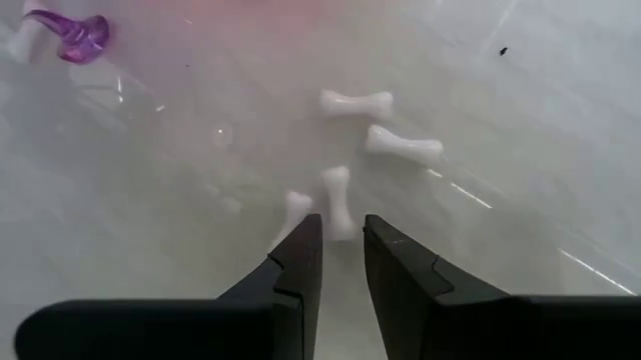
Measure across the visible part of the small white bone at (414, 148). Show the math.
True size ≈ 2.5 cm
Opposite edges: (368, 137), (440, 155)
Size in the image = sqrt((440 - 368)^2 + (155 - 137)^2) = 74 px
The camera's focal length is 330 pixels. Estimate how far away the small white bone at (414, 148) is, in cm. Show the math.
Depth = focal length * true size / size in the image = 330 * 2.5 / 74 = 11.1 cm
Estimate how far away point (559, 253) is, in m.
0.105
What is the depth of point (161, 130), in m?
0.127
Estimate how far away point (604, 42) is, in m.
0.104
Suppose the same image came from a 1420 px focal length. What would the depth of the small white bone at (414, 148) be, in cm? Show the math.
Depth = focal length * true size / size in the image = 1420 * 2.5 / 74 = 48.0 cm
